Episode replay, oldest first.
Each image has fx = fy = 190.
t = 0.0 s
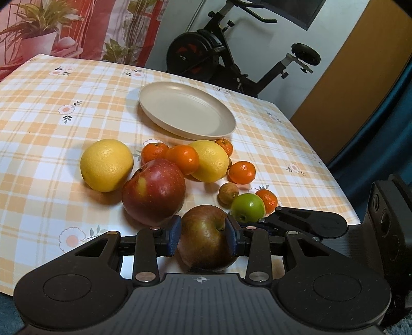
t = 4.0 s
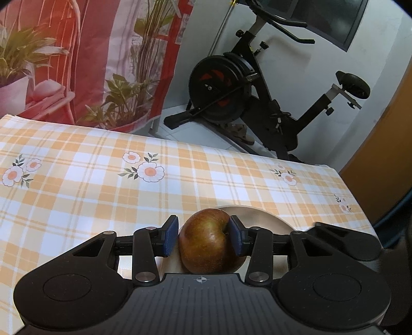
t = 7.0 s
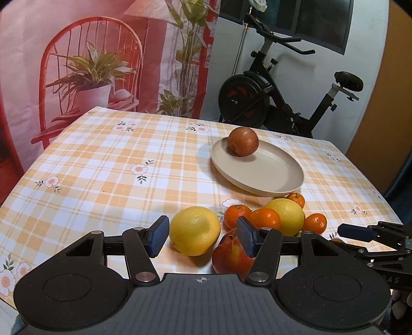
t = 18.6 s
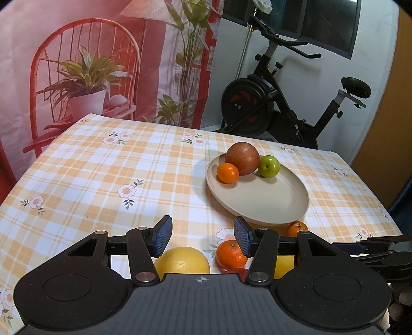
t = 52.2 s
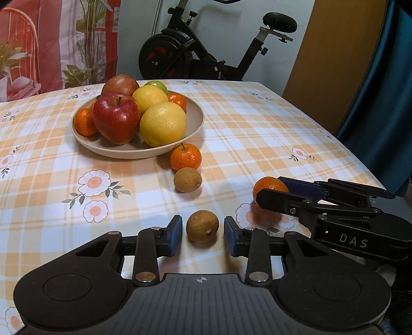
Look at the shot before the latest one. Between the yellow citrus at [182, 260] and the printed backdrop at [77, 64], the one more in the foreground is the yellow citrus.
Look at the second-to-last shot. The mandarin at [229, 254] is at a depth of 20.7 centimeters.
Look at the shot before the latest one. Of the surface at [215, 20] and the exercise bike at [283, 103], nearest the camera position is the surface at [215, 20].
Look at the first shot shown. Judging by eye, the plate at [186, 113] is 36.8 centimeters from the camera.
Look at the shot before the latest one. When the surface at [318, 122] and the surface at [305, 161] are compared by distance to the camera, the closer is the surface at [305, 161].
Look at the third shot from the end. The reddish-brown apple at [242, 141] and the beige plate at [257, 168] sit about 6.3 centimeters from each other.
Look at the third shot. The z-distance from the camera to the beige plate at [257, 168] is 38.8 centimeters.
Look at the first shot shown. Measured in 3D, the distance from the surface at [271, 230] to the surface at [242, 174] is 11.7 centimeters.
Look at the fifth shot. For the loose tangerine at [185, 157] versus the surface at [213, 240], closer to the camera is the surface at [213, 240].
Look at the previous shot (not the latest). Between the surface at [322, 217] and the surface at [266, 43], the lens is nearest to the surface at [322, 217].
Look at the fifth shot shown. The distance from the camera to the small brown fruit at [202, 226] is 14.7 centimeters.
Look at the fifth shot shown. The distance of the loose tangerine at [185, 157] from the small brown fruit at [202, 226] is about 8.5 centimeters.
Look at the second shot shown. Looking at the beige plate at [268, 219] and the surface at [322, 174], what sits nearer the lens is the beige plate at [268, 219].
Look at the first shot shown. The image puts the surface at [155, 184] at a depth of 16.9 centimeters.
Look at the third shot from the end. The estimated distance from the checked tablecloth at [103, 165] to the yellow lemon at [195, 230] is 23.0 centimeters.
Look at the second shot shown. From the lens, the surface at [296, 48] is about 97.5 centimeters away.
